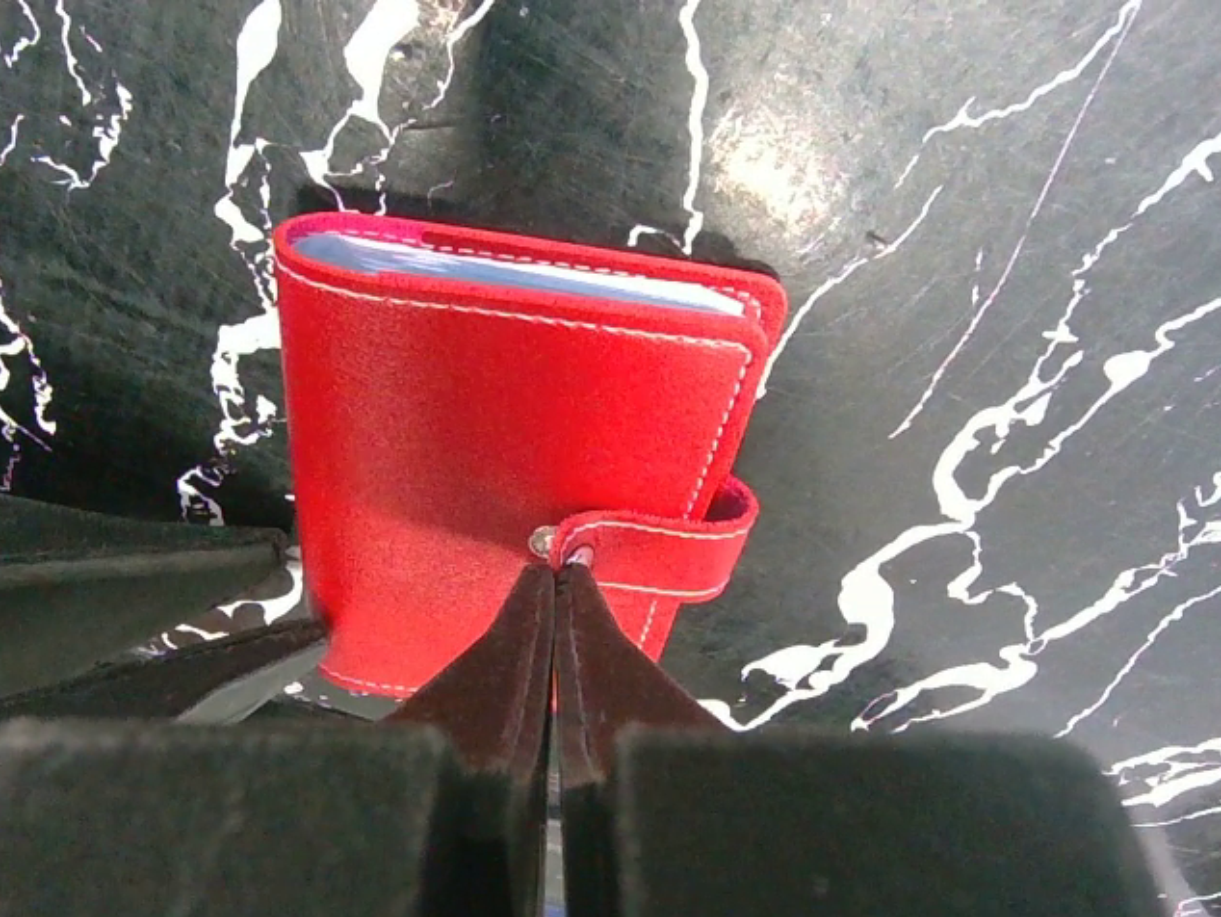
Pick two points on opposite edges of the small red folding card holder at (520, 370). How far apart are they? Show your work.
Physical size ~ 8.2 cm
Edges: (293, 443), (755, 507)
Size in the image = sqrt((755 - 293)**2 + (507 - 443)**2) = 466 px
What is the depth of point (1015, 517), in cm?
16.7
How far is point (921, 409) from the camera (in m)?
0.150
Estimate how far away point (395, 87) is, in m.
0.115
